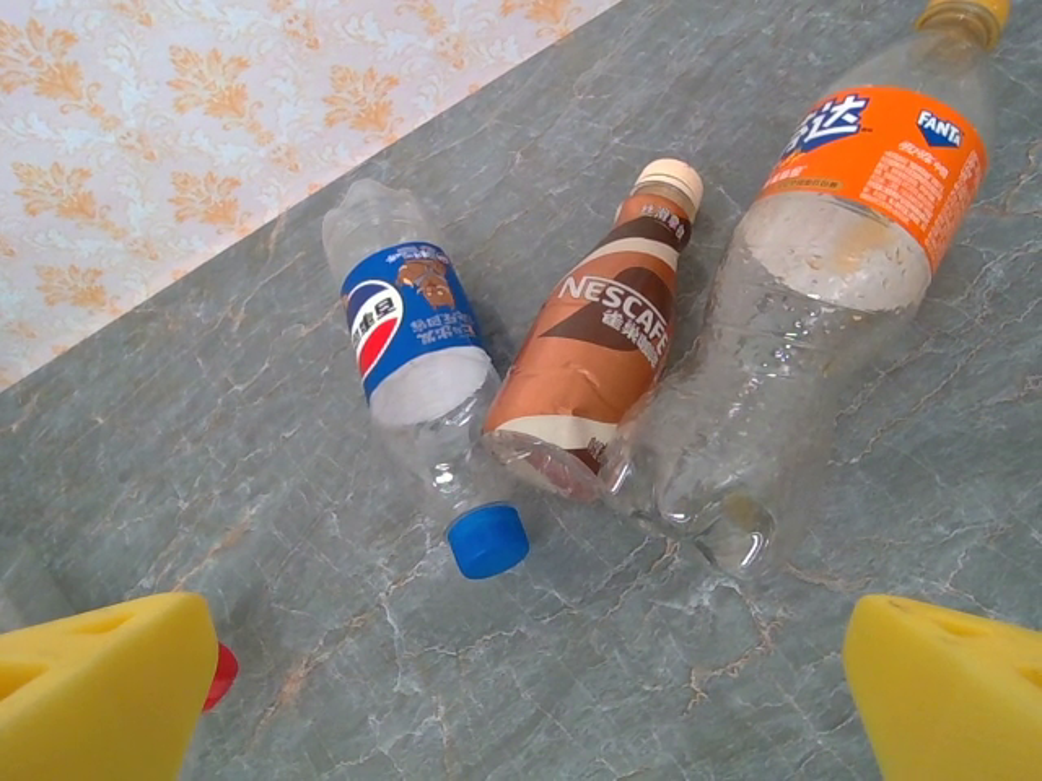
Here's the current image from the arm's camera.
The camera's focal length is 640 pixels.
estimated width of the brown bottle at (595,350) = 53 mm
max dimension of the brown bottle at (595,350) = 165 mm
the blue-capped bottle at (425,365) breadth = 60 mm
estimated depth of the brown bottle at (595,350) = 241 mm
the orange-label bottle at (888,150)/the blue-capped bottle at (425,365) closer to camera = the orange-label bottle
